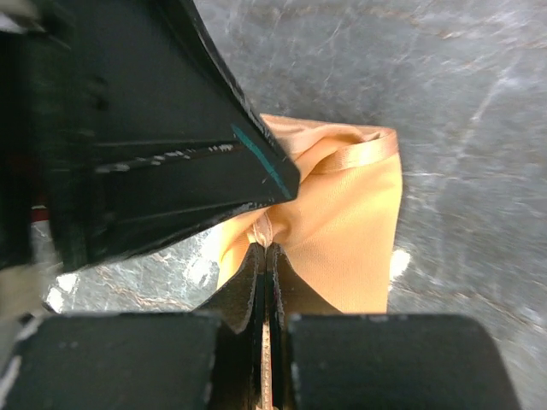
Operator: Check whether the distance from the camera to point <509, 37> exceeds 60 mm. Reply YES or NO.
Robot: YES.
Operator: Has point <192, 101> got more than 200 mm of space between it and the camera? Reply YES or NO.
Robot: NO.
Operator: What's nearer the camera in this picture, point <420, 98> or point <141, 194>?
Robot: point <141, 194>
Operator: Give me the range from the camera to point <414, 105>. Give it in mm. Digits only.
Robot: 157
